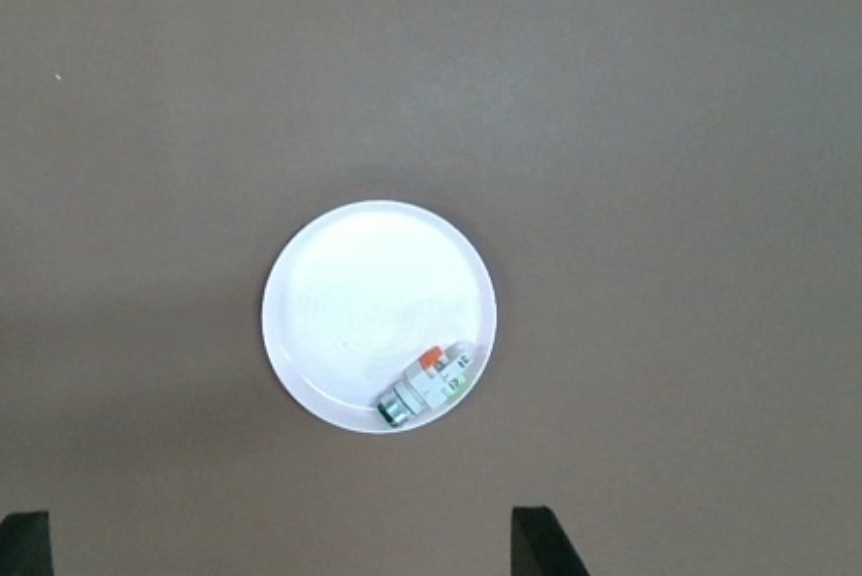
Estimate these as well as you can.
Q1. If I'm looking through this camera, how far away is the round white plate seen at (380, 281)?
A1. Close to 62.5 cm.

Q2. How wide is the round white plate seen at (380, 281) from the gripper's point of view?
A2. Around 18.3 cm across.

